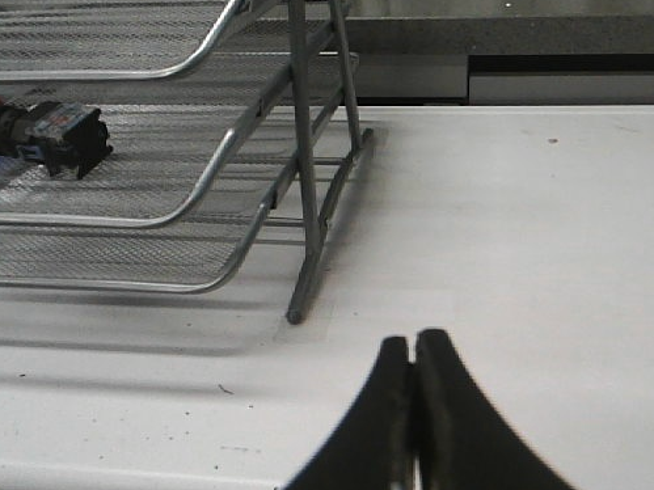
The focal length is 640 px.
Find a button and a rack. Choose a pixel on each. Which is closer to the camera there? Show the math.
Button: pixel (53, 136), depth ≈ 34.3 cm
Rack: pixel (302, 130), depth ≈ 41.1 cm
Comparison: 34.3 < 41.1
Closer to the camera: button
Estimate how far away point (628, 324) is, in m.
0.38
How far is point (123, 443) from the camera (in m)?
0.32
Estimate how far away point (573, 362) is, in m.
0.35
